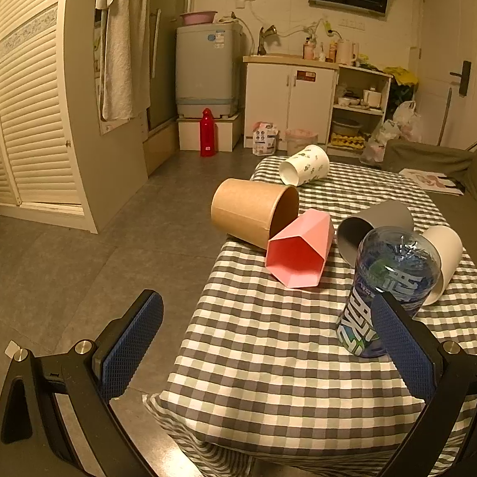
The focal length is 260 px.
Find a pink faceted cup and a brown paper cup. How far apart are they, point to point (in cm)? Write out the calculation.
Pink faceted cup: pixel (301, 254), depth ≈ 29.8 cm
Brown paper cup: pixel (252, 212), depth ≈ 28.7 cm
Gap in the image plane ≈ 7.4 cm
Depth gap = 29.8 − 28.7 = 1.1 cm
Total distance = √(gap in the image plane² + depth gap²) = √(7.4² + 1.1²) = 7.5 cm
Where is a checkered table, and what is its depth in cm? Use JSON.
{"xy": [275, 352], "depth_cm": 21.0}
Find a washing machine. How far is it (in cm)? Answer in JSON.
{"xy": [207, 69], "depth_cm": 167.7}
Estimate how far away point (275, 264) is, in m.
0.286
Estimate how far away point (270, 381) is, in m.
0.185
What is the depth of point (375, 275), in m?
0.165
